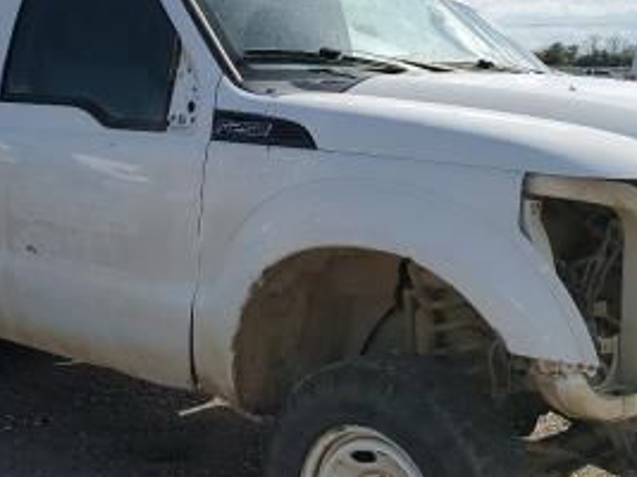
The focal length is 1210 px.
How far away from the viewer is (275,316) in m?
4.01

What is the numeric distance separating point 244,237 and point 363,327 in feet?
1.93

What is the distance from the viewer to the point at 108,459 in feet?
17.4

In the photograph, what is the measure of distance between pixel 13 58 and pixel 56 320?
42.9 inches

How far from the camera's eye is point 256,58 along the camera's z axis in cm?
413

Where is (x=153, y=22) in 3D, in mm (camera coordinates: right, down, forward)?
(-593, -777, 4308)

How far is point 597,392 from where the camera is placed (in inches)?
125

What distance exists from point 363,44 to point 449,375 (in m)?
1.53

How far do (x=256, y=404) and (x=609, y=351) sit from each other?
1283mm

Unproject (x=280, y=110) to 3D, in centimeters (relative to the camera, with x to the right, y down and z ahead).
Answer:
(-12, -40, 378)

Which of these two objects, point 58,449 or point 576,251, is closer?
point 576,251

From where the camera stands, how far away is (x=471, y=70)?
4.53m

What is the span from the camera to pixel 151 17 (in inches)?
170

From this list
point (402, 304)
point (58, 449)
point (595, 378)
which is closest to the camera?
point (595, 378)

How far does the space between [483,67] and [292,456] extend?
1.76 m

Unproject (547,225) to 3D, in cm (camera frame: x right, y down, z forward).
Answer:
(68, -4, 362)

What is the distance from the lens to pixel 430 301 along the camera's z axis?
146 inches

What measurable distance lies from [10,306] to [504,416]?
214 cm

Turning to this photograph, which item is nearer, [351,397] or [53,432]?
[351,397]

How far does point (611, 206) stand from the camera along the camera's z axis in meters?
3.15

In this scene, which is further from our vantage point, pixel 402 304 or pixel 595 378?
pixel 402 304

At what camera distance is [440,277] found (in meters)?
3.35

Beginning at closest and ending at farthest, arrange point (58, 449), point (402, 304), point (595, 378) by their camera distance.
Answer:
1. point (595, 378)
2. point (402, 304)
3. point (58, 449)
